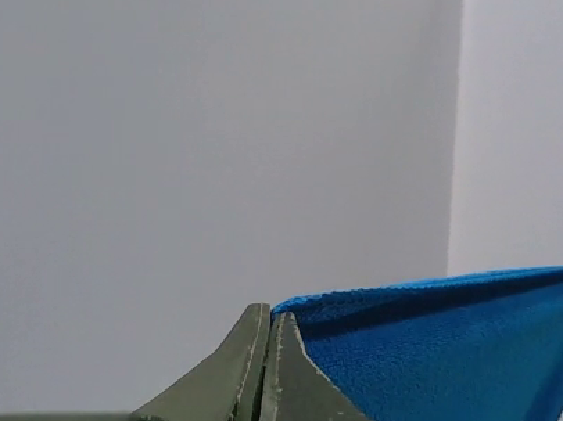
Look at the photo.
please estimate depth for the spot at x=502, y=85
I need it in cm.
87.9 centimetres.
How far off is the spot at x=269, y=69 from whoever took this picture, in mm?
712 millimetres.
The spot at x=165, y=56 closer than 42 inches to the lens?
Yep.
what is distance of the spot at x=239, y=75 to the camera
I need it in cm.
68.6 centimetres.
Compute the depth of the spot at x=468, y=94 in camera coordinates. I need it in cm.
93.4 centimetres.
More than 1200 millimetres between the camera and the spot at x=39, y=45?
Nope.
